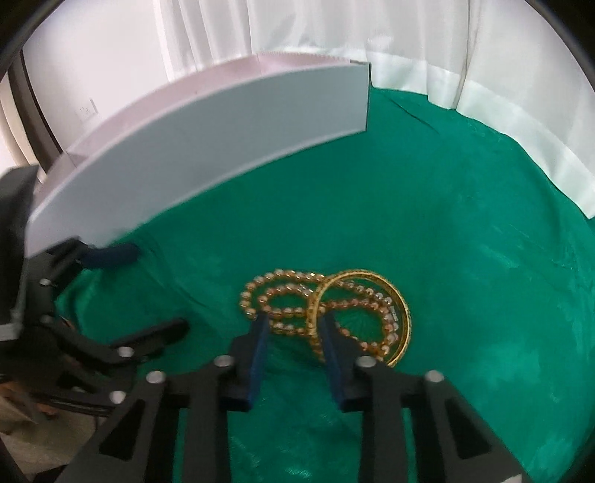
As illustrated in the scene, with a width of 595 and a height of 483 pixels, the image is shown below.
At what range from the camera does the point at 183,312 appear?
0.480 feet

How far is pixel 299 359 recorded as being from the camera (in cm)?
12.4

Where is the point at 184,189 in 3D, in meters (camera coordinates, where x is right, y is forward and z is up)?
(-0.106, 0.205, 0.066)

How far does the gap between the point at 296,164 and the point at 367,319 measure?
168 millimetres

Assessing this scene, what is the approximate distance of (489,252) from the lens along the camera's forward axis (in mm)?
143

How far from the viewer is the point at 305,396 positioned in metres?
0.110

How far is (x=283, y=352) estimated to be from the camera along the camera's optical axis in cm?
12.7

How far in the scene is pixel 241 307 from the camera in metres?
0.145

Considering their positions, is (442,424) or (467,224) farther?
(467,224)

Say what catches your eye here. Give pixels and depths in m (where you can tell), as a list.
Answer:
- white box [223, 141]: 0.190 m
- green cloth [483, 260]: 0.140 m
- gold bangle [397, 312]

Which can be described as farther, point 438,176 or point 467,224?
point 438,176

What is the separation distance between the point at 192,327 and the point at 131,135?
0.159 metres

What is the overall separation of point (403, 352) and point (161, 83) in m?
1.221

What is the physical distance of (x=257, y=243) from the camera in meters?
0.173

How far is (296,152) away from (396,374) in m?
0.234

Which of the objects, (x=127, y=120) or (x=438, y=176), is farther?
(x=127, y=120)

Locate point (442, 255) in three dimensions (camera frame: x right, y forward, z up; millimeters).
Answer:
(114, 149, 1)

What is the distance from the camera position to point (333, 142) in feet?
0.805
